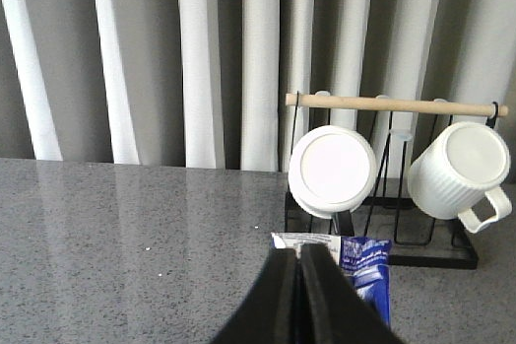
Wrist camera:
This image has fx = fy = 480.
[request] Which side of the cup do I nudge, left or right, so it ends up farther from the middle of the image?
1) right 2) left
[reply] 2)
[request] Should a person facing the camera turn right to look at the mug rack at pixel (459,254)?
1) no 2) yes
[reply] 1)
